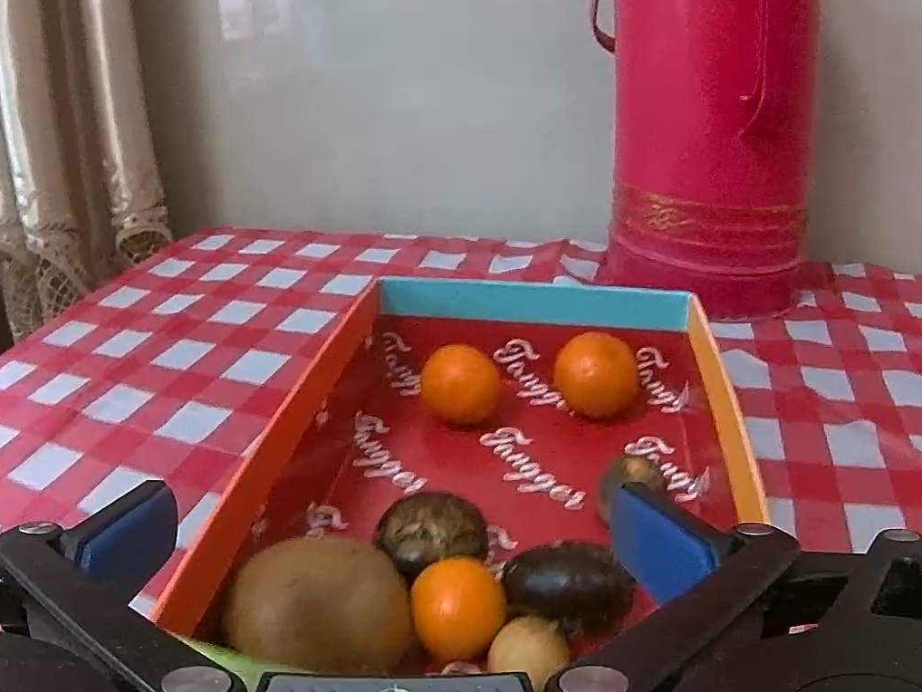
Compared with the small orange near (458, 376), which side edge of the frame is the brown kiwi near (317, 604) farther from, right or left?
right

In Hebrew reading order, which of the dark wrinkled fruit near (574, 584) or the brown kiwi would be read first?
the dark wrinkled fruit

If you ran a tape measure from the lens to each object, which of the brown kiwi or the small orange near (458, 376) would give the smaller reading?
the brown kiwi

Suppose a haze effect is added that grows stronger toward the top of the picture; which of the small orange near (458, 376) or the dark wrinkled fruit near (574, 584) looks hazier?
the small orange

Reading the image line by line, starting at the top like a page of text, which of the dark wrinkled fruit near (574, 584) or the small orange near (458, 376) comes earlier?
the small orange

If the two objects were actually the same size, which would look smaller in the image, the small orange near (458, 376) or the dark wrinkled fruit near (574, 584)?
the small orange

